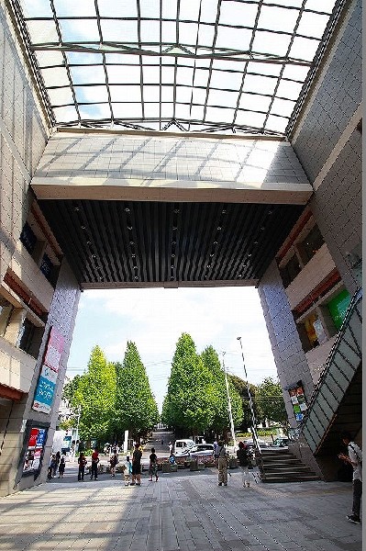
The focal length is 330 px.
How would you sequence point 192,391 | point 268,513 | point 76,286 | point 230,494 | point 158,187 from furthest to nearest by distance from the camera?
point 192,391, point 76,286, point 158,187, point 230,494, point 268,513

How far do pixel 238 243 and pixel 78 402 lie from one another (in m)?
37.4

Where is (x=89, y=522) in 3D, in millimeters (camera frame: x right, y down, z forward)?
(-2370, 6263, 8406)

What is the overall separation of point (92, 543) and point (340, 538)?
4766 mm

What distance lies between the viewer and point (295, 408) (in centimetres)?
1975

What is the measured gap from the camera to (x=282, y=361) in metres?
22.1

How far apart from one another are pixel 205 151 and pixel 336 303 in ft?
34.4

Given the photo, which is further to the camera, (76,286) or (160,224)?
(76,286)

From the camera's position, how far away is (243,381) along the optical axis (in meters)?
65.1

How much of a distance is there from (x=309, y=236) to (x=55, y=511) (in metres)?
17.3

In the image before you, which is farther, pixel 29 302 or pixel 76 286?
pixel 76 286

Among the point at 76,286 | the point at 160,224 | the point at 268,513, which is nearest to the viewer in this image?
the point at 268,513

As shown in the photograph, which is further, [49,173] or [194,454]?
[194,454]

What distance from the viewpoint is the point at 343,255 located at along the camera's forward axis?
49.0 feet

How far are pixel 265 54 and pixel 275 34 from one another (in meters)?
0.91

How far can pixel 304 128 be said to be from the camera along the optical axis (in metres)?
17.5

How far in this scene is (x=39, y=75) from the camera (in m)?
15.9

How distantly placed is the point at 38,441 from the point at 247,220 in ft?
53.7

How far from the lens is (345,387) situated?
1023 cm

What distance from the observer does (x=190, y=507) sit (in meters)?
9.84

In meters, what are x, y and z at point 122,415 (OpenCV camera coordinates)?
(-8.56, 19.77, 46.91)

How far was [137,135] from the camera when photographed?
60.1 feet

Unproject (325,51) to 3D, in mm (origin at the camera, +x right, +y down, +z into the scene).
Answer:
(6474, -10170, 15109)
